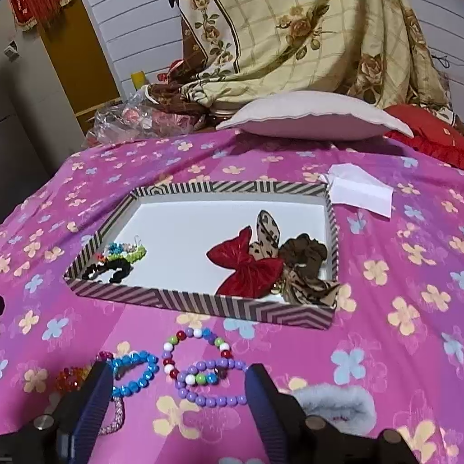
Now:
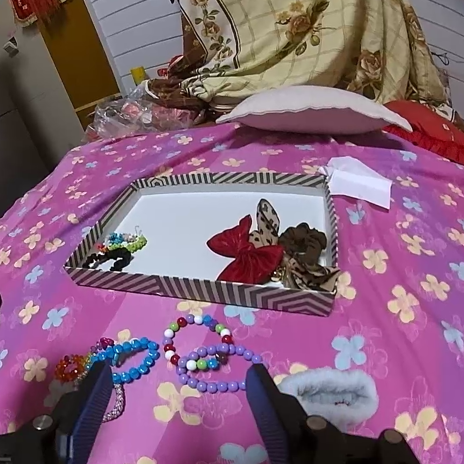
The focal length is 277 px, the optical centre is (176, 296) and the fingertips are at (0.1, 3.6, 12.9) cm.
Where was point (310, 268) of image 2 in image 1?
[310, 282]
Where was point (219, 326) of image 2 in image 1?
[218, 340]
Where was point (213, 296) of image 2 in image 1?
[213, 310]
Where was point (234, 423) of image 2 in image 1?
[233, 437]
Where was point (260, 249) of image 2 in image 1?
[260, 262]
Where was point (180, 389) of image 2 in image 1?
[179, 403]
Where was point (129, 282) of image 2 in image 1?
[128, 294]
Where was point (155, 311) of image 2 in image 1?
[154, 324]
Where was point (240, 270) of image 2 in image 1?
[240, 283]
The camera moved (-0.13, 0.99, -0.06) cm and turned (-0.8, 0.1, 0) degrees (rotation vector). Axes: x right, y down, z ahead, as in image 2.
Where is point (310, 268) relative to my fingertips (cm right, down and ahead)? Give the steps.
Same point in image 1: (310, 282)
Lens distortion: too large to triangulate
Depth ≈ 23.3 cm
Right of the camera ≈ 12.4 cm
Down from the camera ≈ -2.6 cm
Offset = (right, down, depth) - fingertips = (12.4, -2.6, 23.3) - (0.1, 3.6, 12.9) = (12.3, -6.2, 10.4) cm
Is that point where the fingertips would close? no
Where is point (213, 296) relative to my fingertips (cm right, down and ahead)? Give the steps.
Same point in image 1: (213, 310)
Lens distortion: small
Corrected for the turn = (213, 310) rotated by (0.8, -0.1, 0) degrees = (212, 306)
Disparity in y = 306 - 296 = 10 px
Pixels from centre = 306 - 296 = 10 px
Depth = (focal length * move down - pixels from centre * move ahead) / disparity = (277 * 0.99 - 10 * (-0.06)) / 10 = (274.23 - (-0.6)) / 10 = 274.83 / 10 = 27.5 cm
Right of the camera = (x - centre x) * depth / focal length = (213 - 176) * 27.5 / 277 = 3.7 cm
Down from the camera = (y - centre y) * depth / focal length = (296 - 296) * 27.5 / 277 = 0.0 cm
Offset = (right, down, depth) - fingertips = (3.7, 0.0, 27.5) - (0.1, 3.6, 12.9) = (3.6, -3.6, 14.6) cm
Is that point where the fingertips would close? no
